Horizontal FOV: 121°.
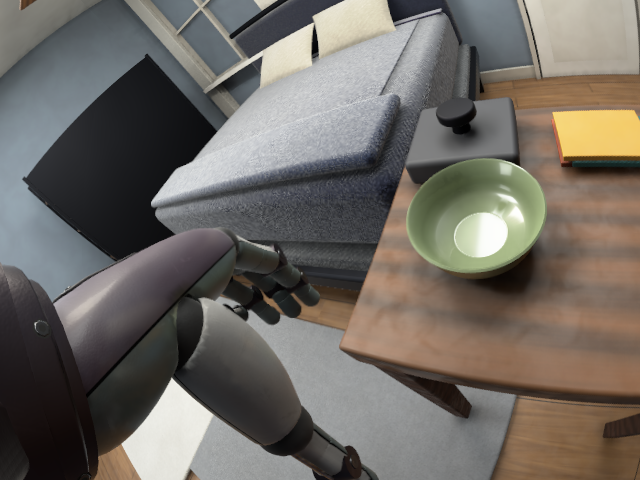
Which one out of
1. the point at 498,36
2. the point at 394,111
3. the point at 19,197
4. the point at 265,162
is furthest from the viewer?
the point at 19,197

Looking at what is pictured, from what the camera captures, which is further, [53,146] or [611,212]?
[53,146]

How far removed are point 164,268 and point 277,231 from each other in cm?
111.7

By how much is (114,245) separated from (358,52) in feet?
7.293

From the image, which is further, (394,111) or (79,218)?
(79,218)

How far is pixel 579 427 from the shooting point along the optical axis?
57.0cm

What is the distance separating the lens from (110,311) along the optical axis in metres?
0.055

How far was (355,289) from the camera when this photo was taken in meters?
1.096

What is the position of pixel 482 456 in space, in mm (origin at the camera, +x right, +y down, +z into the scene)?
(514, 685, 689)

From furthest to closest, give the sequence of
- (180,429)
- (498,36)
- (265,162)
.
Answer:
(498,36)
(180,429)
(265,162)

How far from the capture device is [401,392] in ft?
3.233

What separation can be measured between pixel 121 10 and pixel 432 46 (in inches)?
135.16

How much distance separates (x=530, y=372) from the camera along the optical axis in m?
0.192

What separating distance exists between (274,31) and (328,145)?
6.134 feet

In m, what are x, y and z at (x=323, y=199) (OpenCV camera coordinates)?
(0.010, -0.118, 0.880)

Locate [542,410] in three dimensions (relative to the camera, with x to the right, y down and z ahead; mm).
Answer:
(721, 552, 685)

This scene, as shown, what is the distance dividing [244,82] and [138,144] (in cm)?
134.8

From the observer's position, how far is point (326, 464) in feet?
0.325

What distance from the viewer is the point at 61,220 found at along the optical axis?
6.868 feet

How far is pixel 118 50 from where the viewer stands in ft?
7.579

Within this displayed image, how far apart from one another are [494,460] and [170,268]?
1.070m

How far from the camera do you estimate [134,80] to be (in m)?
2.019

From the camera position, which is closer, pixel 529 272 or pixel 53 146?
pixel 529 272
